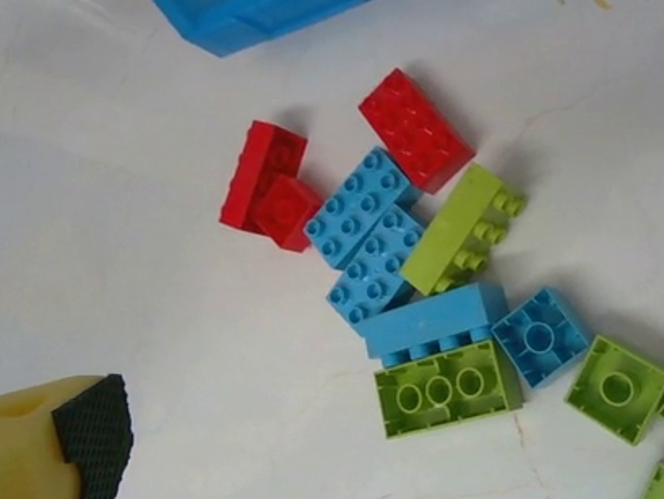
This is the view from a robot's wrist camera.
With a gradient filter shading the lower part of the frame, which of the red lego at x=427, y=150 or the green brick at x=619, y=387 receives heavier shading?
The green brick.
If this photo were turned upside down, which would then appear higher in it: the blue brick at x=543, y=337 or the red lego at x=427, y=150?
The blue brick.
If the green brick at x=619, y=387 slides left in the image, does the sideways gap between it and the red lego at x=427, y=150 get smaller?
Yes.
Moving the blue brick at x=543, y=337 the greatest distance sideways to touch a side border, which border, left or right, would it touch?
Left.
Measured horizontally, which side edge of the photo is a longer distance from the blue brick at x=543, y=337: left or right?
Left.
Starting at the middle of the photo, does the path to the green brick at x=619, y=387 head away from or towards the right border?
Towards.
